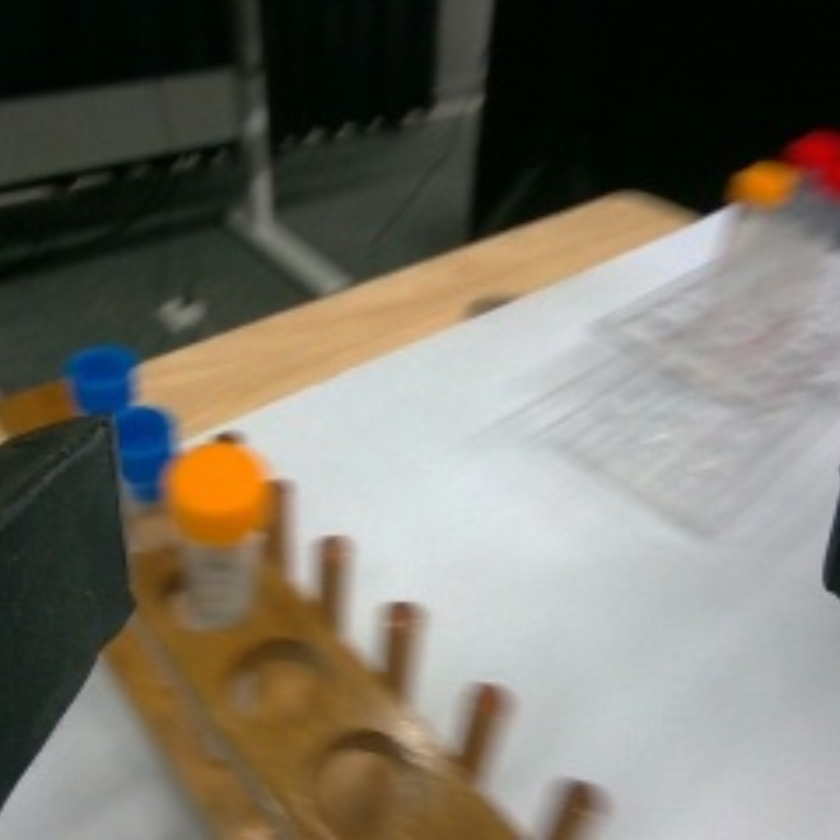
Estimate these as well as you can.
**If the camera pans steadily, which direction, right or left, makes the blue cap @ column 99, row 369 drop out of view soonest? Return JSON.**
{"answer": "right"}

**Which way must the camera pan, right or left, for the blue cap @ column 99, row 369 to leave the frame without ever passing the middle? Return JSON.**
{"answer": "right"}

